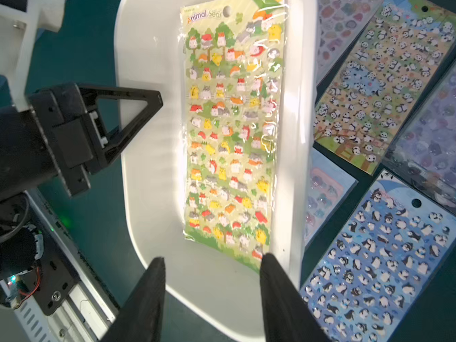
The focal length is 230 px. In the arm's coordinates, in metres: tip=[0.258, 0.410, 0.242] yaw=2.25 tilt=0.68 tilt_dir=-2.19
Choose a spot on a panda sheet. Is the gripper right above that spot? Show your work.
Panda sheet: at (380, 72)
Where the gripper would land: (238, 229)
Error right in the picture ≈ 0.182 m
Error up in the picture ≈ 0.177 m
Picture right, in the arm's axes = (cos(yaw), sin(yaw)) = (cos(2.25), sin(2.25)) = (-0.628, 0.778)
Picture up, in the arm's axes = (-sin(yaw), cos(yaw)) = (-0.778, -0.628)
Move = error right * picture right + error up * picture up = 0.182 * (-0.628, 0.778) + 0.177 * (-0.778, -0.628) = (-0.252, 0.030) m
New position = tip + move = (0.258, 0.410) + (-0.252, 0.030) = (0.006, 0.440) m
Distance to move = sqrt((-0.252)^2 + 0.030^2) = 0.254 m
Lined up (within 0.02 m)? 0.254 >= 0.02, so no
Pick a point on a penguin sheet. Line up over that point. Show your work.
Penguin sheet: at (373, 267)
Where the gripper would land: (238, 229)
Error right in the picture ≈ 0.152 m
Error up in the picture ≈ -0.049 m
Picture right, in the arm's axes = (cos(yaw), sin(yaw)) = (cos(2.25), sin(2.25)) = (-0.628, 0.778)
Picture up, in the arm's axes = (-sin(yaw), cos(yaw)) = (-0.778, -0.628)
Move = error right * picture right + error up * picture up = 0.152 * (-0.628, 0.778) + (-0.049) * (-0.778, -0.628) = (-0.057, 0.149) m
New position = tip + move = (0.258, 0.410) + (-0.057, 0.149) = (0.201, 0.559) m
Distance to move = sqrt((-0.057)^2 + 0.149^2) = 0.160 m
Lined up before moving (within 0.02 m)? 0.160 >= 0.02, so no
